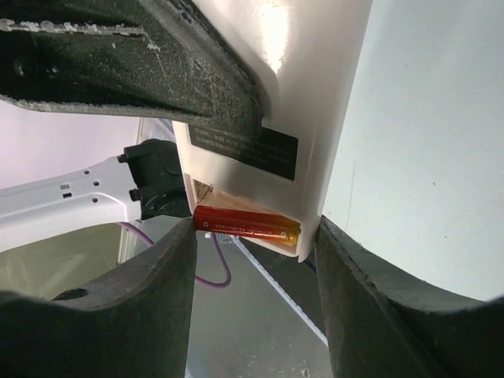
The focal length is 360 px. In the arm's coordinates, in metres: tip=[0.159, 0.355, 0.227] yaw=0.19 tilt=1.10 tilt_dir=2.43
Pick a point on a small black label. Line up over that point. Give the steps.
Small black label: pixel (267, 152)
Spot straight below the gripper: (257, 224)
Error right in the picture ~ 0.036 m
Error up in the picture ~ 0.031 m
Picture right, in the arm's axes = (cos(yaw), sin(yaw)) = (cos(0.19), sin(0.19)) = (0.982, 0.189)
Picture up, in the arm's axes = (-sin(yaw), cos(yaw)) = (-0.189, 0.982)
Move = error right * picture right + error up * picture up = 0.036 * (0.982, 0.189) + 0.031 * (-0.189, 0.982) = (0.029, 0.037) m
Target = tip + move = (0.159, 0.355) + (0.029, 0.037) = (0.188, 0.392) m
Distance to move = sqrt(0.029**2 + 0.037**2) = 0.047 m
Lined up before moving (within 0.02 m)? 0.047 >= 0.02, so no
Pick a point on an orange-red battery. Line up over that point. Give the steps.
Orange-red battery: pixel (269, 227)
Spot straight below the gripper: (257, 224)
Error right in the picture ~ 0.016 m
Error up in the picture ~ 0.003 m
Picture right, in the arm's axes = (cos(yaw), sin(yaw)) = (cos(0.19), sin(0.19)) = (0.982, 0.189)
Picture up, in the arm's axes = (-sin(yaw), cos(yaw)) = (-0.189, 0.982)
Move = error right * picture right + error up * picture up = 0.016 * (0.982, 0.189) + 0.003 * (-0.189, 0.982) = (0.015, 0.006) m
Target = tip + move = (0.159, 0.355) + (0.015, 0.006) = (0.174, 0.361) m
Distance to move = sqrt(0.015**2 + 0.006**2) = 0.016 m
Lined up before moving (within 0.02 m)? 0.016 < 0.02, so yes
